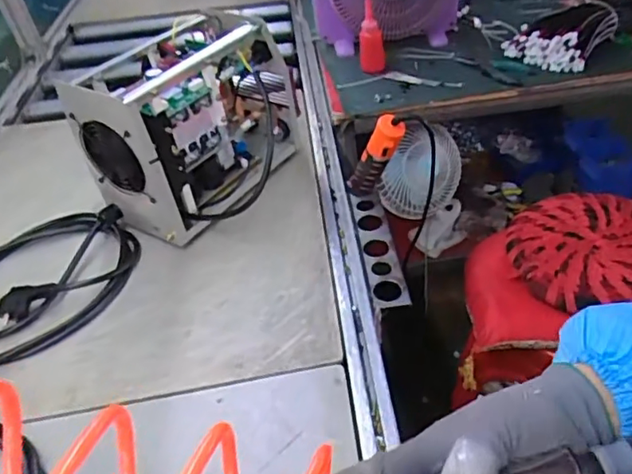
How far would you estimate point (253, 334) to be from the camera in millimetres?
722

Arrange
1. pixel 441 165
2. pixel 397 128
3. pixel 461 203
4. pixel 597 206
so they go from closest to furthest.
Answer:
pixel 397 128 < pixel 597 206 < pixel 441 165 < pixel 461 203

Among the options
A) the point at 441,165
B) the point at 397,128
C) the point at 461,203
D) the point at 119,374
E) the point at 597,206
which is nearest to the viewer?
the point at 119,374

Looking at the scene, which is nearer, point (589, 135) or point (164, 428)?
point (164, 428)

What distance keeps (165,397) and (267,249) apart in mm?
250

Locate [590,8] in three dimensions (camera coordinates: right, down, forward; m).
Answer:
(0.555, -0.465, 1.075)

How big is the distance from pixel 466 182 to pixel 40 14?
4.632ft

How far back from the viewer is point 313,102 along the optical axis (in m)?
1.158

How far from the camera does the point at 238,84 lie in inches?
39.59

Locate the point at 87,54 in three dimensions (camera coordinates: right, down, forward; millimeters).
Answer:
(-604, -488, 1584)

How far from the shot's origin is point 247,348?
70.6 centimetres

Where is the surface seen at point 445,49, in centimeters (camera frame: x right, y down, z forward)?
(28.0, -40.5, 118.5)

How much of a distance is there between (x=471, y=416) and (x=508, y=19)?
1.189 m

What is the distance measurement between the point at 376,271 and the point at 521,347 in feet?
0.895

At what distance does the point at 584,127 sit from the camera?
1384mm

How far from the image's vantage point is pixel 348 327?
711 mm

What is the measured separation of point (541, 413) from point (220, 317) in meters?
0.517

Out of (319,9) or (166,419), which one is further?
(319,9)

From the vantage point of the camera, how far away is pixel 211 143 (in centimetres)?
87.4

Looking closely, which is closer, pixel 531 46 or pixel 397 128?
pixel 397 128

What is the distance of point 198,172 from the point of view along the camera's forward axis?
898 mm

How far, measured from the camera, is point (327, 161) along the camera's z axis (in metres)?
1.008

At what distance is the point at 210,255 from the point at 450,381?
85.5 cm
